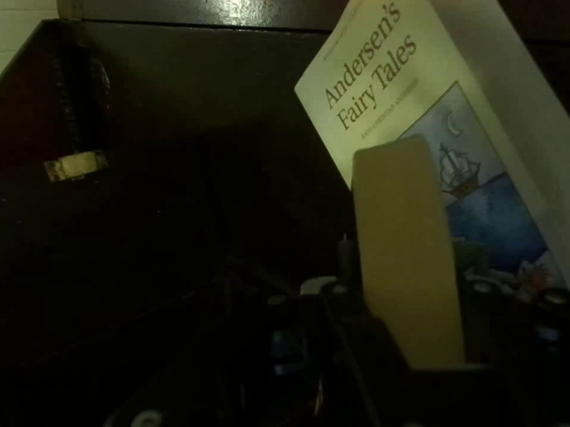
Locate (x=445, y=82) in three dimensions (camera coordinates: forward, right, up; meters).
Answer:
(0.207, 0.078, 0.064)

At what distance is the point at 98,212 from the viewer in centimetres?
40.0

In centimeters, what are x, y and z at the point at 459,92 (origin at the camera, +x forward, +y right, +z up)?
(20.4, 8.4, 5.8)

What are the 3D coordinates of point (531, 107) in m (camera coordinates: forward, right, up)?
(0.191, 0.112, 0.048)

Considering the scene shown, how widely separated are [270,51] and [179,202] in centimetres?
19.1

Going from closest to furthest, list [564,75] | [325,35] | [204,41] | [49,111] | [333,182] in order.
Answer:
[564,75] < [325,35] < [333,182] < [204,41] < [49,111]

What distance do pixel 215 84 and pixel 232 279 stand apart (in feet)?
0.665

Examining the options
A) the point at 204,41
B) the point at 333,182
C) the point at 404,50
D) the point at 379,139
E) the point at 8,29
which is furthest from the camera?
the point at 8,29

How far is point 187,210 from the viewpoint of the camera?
0.455 m

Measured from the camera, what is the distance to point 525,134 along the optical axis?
0.192 m

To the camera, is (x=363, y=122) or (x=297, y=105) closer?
(x=363, y=122)

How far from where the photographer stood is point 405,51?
0.715ft

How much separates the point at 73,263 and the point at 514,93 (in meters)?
0.360

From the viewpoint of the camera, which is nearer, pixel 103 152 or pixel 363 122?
pixel 363 122

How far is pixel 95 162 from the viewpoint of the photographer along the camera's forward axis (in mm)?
397

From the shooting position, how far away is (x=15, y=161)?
68.4 cm

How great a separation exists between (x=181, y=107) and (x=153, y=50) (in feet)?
0.227

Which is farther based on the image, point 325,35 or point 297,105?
point 297,105

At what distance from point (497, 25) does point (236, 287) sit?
14.06 inches

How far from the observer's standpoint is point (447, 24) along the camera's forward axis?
0.652ft

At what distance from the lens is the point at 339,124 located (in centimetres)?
27.2

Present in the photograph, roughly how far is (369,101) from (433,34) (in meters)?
0.053

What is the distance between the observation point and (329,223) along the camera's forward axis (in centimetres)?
33.7
